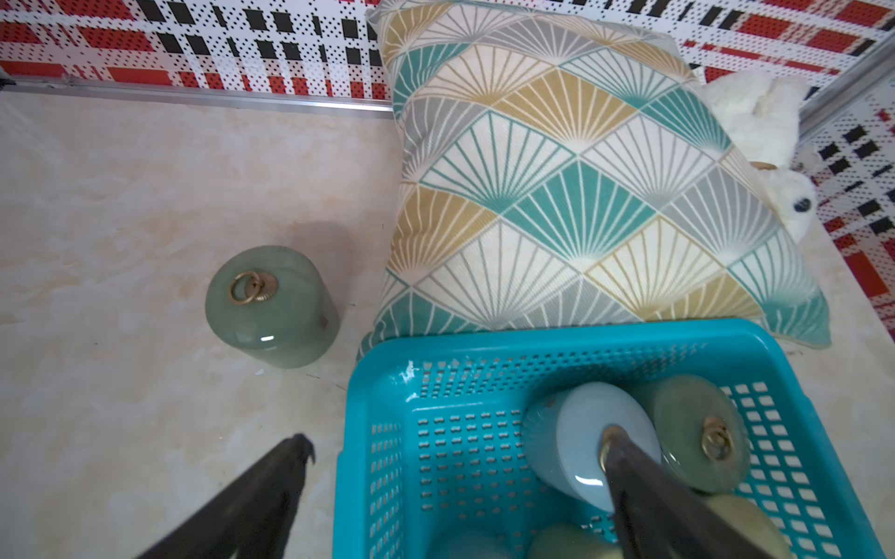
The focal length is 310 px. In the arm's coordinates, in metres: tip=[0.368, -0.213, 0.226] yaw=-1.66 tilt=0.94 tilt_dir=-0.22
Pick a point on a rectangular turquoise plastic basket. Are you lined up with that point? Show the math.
Rectangular turquoise plastic basket: pixel (433, 466)
Spot straight below the gripper: (409, 446)
Offset right in the picture ~ 0.021 m
Offset up in the picture ~ -0.015 m
Picture right, in the arm's axes = (cos(yaw), sin(yaw)) = (cos(-1.66), sin(-1.66)) = (-0.089, -0.996)
Picture up, in the arm's axes = (-sin(yaw), cos(yaw)) = (0.996, -0.089)
Move = offset right * picture right + offset up * picture up = 0.021 * (-0.089, -0.996) + (-0.015) * (0.996, -0.089) = (-0.017, -0.020) m
Target = tip + move = (0.368, -0.213) + (-0.017, -0.020) = (0.351, -0.233) m
Length of the move = sqrt((-0.017)**2 + (-0.020)**2) = 0.026 m
Lined up (within 0.02 m)? 0.026 >= 0.02, so no
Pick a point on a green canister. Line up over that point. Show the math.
Green canister: pixel (271, 315)
Spot straight below the gripper: (409, 446)
Offset right in the picture ~ -0.109 m
Offset up in the picture ~ 0.080 m
Picture right, in the arm's axes = (cos(yaw), sin(yaw)) = (cos(-1.66), sin(-1.66)) = (-0.089, -0.996)
Picture up, in the arm's axes = (-sin(yaw), cos(yaw)) = (0.996, -0.089)
Move = offset right * picture right + offset up * picture up = -0.109 * (-0.089, -0.996) + 0.080 * (0.996, -0.089) = (0.089, 0.101) m
Target = tip + move = (0.368, -0.213) + (0.089, 0.101) = (0.457, -0.112) m
Length of the move = sqrt(0.089**2 + 0.101**2) = 0.135 m
Lined up before moving (within 0.02 m)? 0.135 >= 0.02, so no
